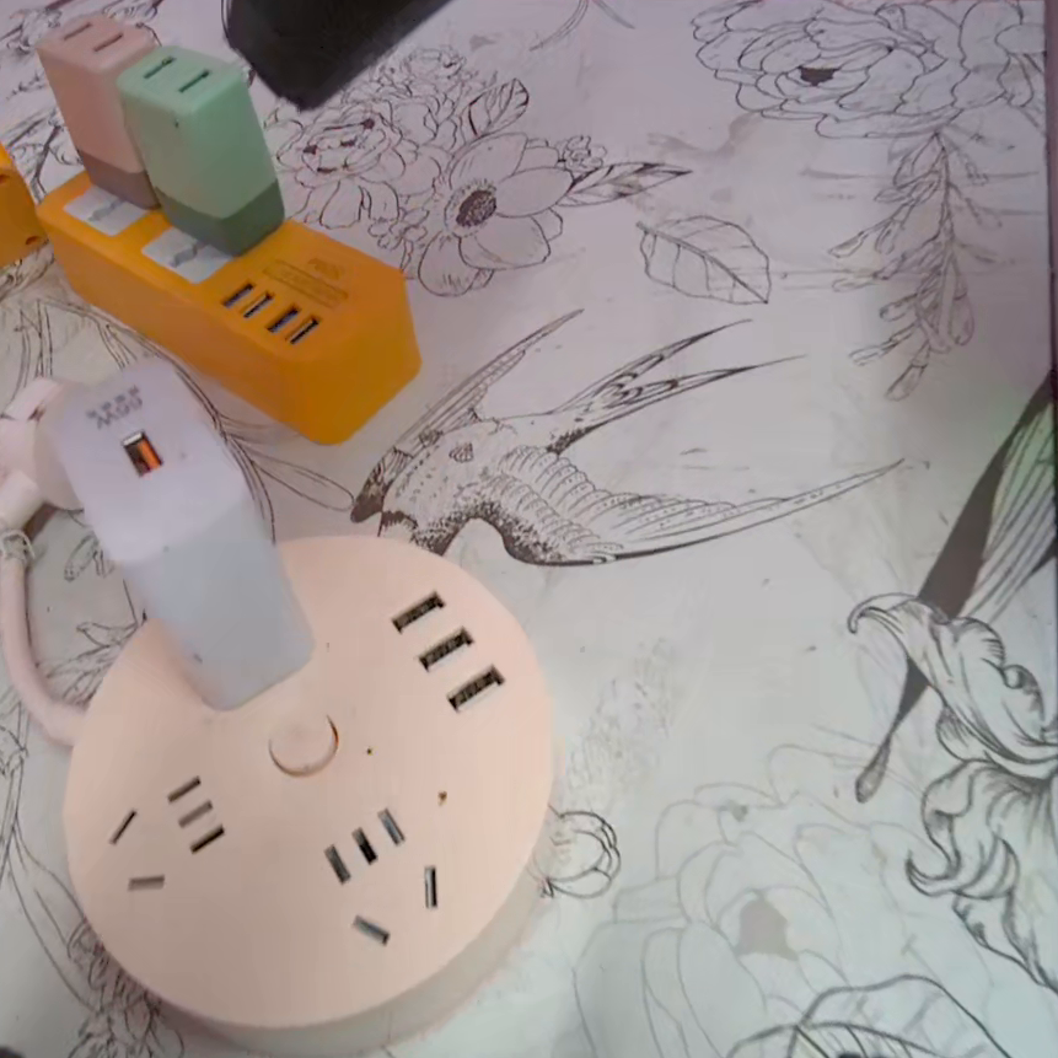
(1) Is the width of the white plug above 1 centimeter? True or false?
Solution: True.
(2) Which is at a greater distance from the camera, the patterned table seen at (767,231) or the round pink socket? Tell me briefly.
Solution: That would be the patterned table.
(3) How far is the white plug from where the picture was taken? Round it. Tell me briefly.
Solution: It's roughly 14 centimeters from the lens.
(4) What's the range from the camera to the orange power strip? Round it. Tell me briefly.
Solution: About 26 centimeters from the camera.
